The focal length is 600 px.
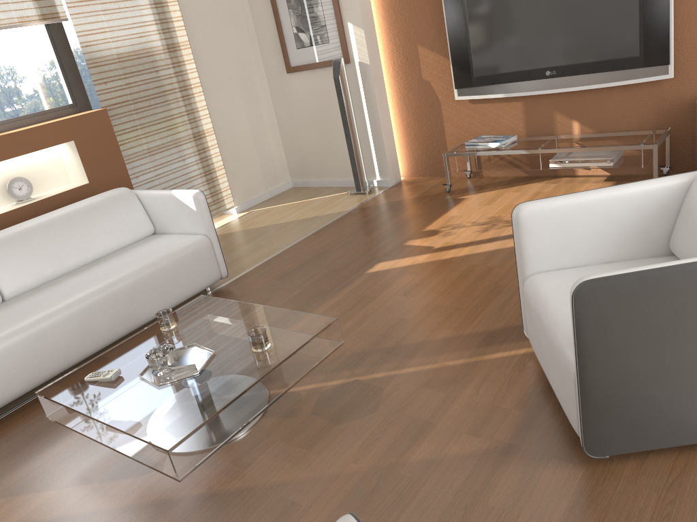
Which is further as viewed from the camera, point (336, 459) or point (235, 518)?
point (336, 459)

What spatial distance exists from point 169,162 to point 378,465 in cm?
366

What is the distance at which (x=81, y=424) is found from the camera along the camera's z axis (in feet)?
7.84

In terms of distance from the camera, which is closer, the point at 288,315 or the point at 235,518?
the point at 235,518

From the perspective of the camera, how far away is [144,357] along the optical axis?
2.56 metres

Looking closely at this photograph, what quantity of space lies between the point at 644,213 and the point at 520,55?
257 cm

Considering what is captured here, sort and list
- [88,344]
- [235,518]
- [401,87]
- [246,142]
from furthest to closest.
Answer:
[246,142] > [401,87] > [88,344] > [235,518]

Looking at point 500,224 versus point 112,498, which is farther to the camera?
point 500,224

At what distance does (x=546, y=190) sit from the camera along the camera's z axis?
14.7 feet

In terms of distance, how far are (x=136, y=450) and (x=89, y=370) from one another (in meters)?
0.56

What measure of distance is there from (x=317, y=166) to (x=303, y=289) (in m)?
2.49

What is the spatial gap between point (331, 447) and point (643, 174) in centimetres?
335

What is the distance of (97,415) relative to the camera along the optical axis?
2.19 m

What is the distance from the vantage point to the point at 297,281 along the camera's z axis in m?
3.80

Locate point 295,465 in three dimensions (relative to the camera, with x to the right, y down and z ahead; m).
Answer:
(-0.19, 0.74, 2.18)

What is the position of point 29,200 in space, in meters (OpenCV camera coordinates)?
(-2.20, -0.42, 4.17)

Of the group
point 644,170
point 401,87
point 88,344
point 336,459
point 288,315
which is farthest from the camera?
point 401,87

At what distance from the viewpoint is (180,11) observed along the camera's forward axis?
4991mm

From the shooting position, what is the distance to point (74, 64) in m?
4.56

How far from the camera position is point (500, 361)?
2535 millimetres

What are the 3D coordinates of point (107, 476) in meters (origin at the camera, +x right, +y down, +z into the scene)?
(-0.94, 0.84, 2.34)

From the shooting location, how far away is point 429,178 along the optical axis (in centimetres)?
544

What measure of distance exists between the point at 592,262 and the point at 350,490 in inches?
49.8
